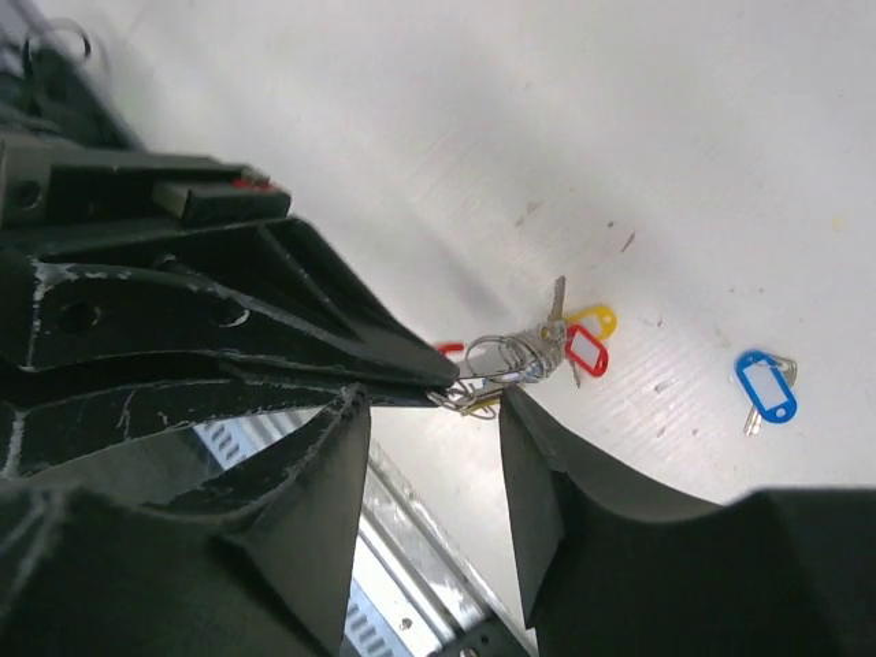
Q1. For someone facing the lens head-on, which arm, right or left, would have to reach across their body to touch the yellow tag at (600, 320)?
A1. right

Q2. If a detector's box slid from the yellow tag at (600, 320) onto the blue-tagged key at (764, 383) by mistake, did it slide right or left?
A2. right

